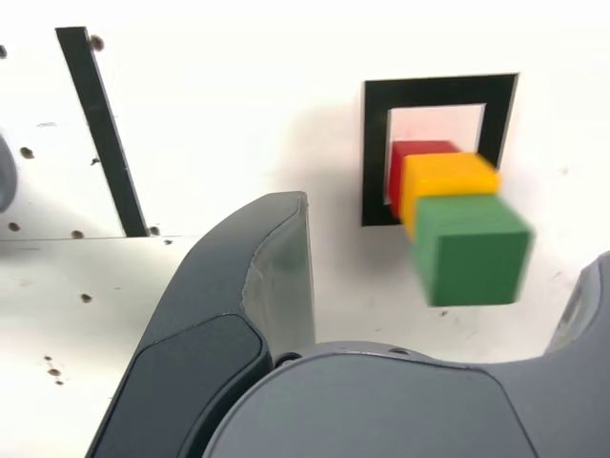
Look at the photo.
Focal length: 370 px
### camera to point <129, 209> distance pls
29 cm.

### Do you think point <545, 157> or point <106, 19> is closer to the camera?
Point <106, 19>.

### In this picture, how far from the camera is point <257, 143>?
26 cm.

